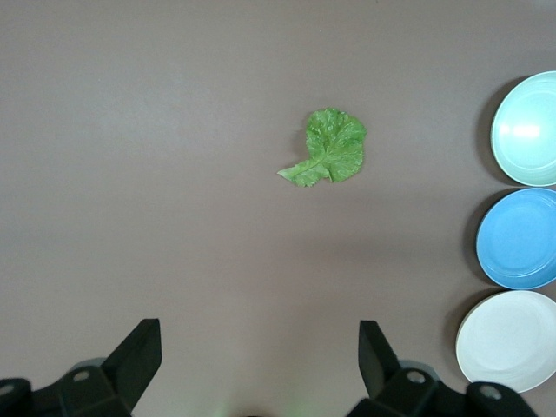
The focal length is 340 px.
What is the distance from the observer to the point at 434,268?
25.88 inches

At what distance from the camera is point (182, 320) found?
66.4cm

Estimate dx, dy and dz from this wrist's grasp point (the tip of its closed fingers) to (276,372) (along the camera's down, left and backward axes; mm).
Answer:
(267, -2, -525)

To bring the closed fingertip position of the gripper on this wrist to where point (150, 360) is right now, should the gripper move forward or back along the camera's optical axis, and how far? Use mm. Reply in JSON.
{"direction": "back", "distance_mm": 23}

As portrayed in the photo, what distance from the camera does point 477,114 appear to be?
60.6 centimetres

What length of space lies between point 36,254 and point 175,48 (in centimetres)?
46.3

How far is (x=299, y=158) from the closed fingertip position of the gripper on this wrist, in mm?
479

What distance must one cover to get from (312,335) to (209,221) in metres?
0.307

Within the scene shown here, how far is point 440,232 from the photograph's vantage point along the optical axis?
2.114 ft

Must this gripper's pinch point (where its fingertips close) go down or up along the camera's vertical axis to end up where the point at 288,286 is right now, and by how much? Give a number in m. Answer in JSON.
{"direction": "down", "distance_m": 0.082}

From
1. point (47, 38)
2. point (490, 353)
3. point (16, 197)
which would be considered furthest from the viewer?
point (490, 353)

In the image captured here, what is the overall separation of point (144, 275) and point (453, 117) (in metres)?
0.646

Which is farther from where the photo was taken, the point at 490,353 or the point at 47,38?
the point at 490,353

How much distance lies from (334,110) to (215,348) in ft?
1.686

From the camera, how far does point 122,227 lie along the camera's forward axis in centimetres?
62.8

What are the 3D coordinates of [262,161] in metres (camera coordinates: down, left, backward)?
(-0.093, 0.033, -0.613)

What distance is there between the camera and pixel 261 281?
2.144 ft

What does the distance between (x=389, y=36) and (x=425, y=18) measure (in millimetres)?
68

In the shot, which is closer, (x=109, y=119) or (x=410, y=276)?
(x=109, y=119)

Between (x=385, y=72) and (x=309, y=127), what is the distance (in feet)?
0.538

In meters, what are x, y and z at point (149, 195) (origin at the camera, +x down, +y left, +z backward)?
(-0.032, 0.241, -0.618)

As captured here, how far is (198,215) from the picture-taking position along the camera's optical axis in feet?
2.058

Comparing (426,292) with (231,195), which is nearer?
(231,195)

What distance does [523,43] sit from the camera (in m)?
0.586

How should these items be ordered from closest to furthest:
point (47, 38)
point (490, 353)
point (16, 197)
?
1. point (47, 38)
2. point (16, 197)
3. point (490, 353)

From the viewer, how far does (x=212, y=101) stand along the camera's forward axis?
591 millimetres

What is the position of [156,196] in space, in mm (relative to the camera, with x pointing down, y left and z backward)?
(-29, 228, -619)
